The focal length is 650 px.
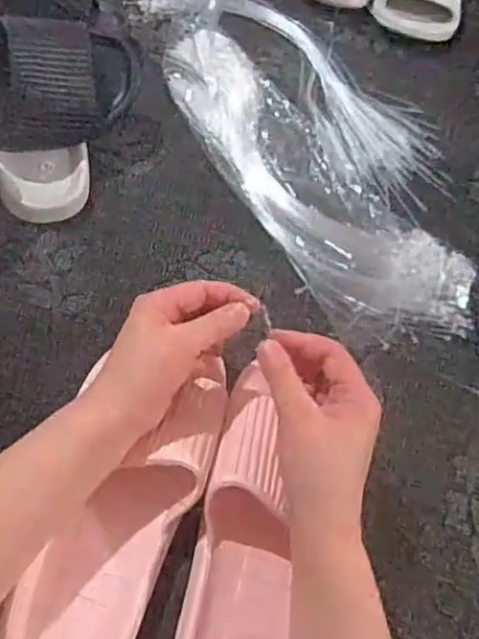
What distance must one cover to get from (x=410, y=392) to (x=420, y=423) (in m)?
0.026

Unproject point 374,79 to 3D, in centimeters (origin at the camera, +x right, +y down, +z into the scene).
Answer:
(16.0, -28.6, 76.8)

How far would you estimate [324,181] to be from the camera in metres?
0.671

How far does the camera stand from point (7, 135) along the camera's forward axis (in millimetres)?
564

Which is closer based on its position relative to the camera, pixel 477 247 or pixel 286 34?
pixel 477 247

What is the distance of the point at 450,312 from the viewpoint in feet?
2.001

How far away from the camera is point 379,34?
0.810m

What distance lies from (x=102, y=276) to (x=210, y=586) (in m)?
0.262

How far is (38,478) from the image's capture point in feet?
1.354

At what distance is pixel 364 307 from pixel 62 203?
0.288 metres

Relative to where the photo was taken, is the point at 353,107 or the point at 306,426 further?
the point at 353,107

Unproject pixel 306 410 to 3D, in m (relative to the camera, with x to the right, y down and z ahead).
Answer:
(0.041, 0.056, 0.441)

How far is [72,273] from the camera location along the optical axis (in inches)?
22.40

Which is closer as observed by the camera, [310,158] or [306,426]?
[306,426]

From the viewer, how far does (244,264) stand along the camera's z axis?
23.98 inches

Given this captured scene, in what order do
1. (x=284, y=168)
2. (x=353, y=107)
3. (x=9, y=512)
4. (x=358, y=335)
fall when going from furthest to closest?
1. (x=353, y=107)
2. (x=284, y=168)
3. (x=358, y=335)
4. (x=9, y=512)

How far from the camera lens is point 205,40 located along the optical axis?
0.691 metres

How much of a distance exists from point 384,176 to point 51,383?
1.321ft

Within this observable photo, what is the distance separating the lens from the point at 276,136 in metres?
0.682

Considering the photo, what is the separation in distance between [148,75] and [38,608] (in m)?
0.533

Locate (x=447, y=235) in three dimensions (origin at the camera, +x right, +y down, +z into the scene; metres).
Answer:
(0.205, -0.087, 0.673)

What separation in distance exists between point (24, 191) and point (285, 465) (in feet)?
1.090

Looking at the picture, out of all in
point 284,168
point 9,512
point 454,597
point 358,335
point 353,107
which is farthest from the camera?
point 353,107
